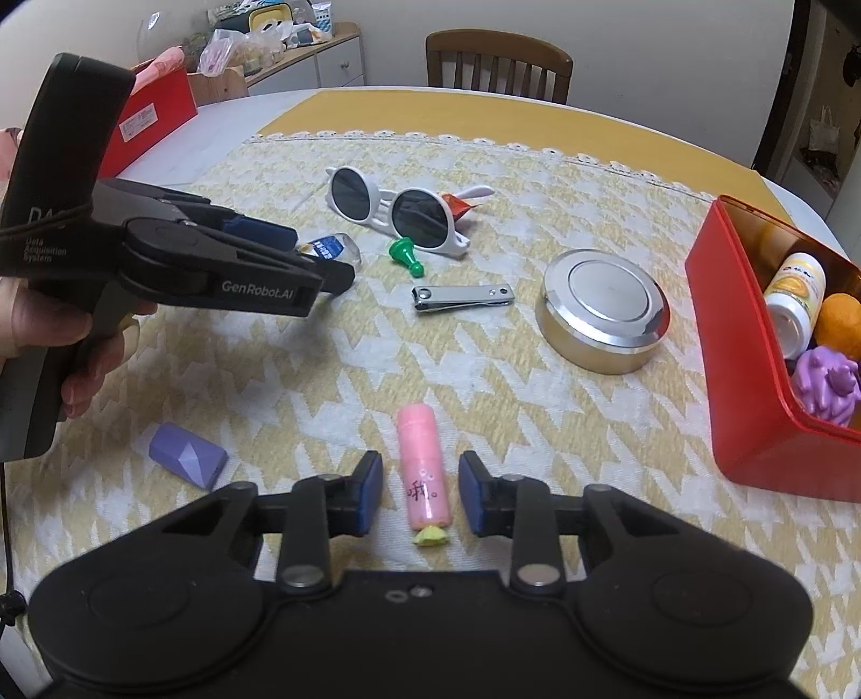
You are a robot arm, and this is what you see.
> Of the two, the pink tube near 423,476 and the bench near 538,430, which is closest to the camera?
The pink tube is closer to the camera.
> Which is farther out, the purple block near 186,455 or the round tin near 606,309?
I think the round tin.
